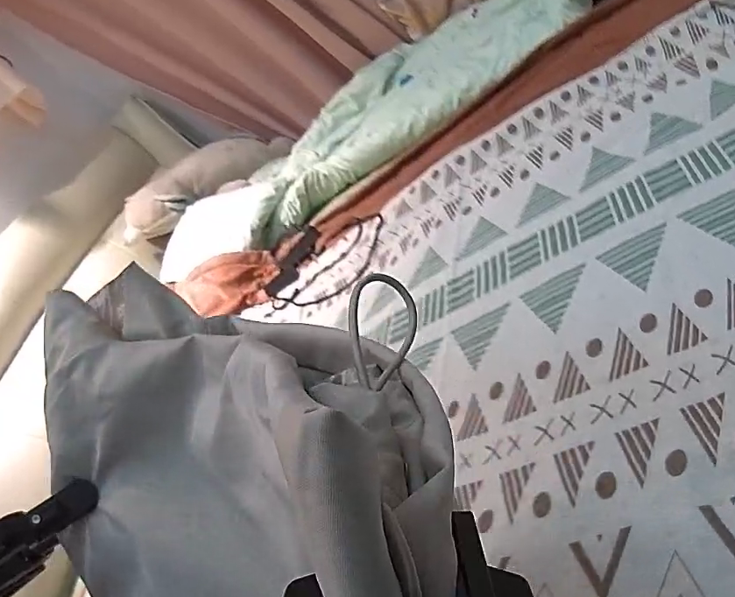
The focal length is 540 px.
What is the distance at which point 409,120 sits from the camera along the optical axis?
1.078 m

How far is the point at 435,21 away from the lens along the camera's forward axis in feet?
4.458

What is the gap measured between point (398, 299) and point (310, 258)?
0.419m

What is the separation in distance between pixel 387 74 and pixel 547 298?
1123mm

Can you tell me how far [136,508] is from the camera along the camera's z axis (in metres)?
0.222

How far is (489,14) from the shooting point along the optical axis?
1.156 metres

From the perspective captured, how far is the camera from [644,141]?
19.54 inches

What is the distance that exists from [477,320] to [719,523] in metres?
0.318

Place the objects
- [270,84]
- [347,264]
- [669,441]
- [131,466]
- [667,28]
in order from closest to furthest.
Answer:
[131,466], [669,441], [667,28], [347,264], [270,84]

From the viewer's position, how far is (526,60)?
2.835ft

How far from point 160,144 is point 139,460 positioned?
1882mm

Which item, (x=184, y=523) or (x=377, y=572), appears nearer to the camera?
(x=377, y=572)

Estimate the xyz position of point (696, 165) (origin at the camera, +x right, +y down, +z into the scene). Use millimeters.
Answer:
(291, -134, 415)

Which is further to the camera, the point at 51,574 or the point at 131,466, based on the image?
the point at 51,574

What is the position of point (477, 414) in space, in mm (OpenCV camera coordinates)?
(88, 92, 421)

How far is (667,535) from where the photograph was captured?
0.756 feet

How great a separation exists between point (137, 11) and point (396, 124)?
117.4 cm

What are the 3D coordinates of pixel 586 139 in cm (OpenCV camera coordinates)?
(25.0, -19.5, 58.1)

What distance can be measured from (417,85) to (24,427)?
4.136ft

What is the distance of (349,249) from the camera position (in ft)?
3.026

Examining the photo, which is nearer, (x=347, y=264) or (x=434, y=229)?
(x=434, y=229)

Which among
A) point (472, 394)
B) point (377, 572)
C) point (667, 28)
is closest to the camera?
point (377, 572)

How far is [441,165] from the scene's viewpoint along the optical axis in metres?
0.796
